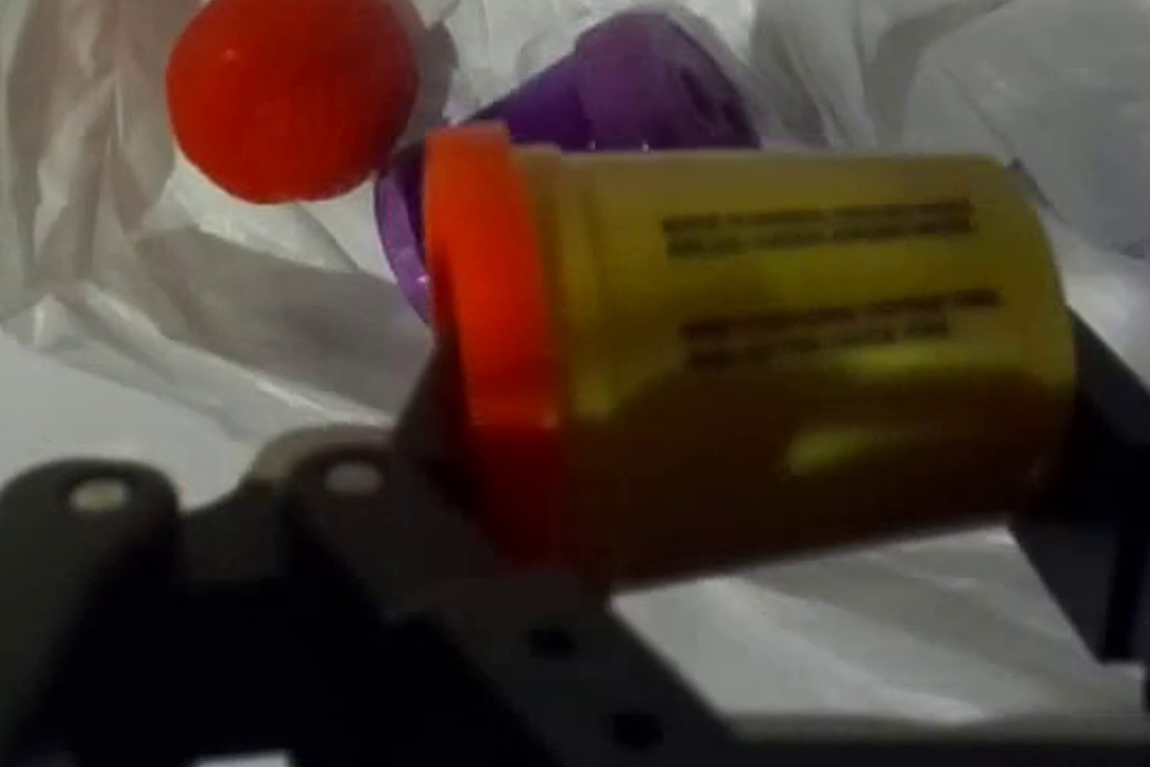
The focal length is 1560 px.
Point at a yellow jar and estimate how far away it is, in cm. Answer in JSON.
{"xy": [800, 345], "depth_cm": 13.9}
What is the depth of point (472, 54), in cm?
29.4
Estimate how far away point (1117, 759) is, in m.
0.094
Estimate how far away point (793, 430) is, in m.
0.138
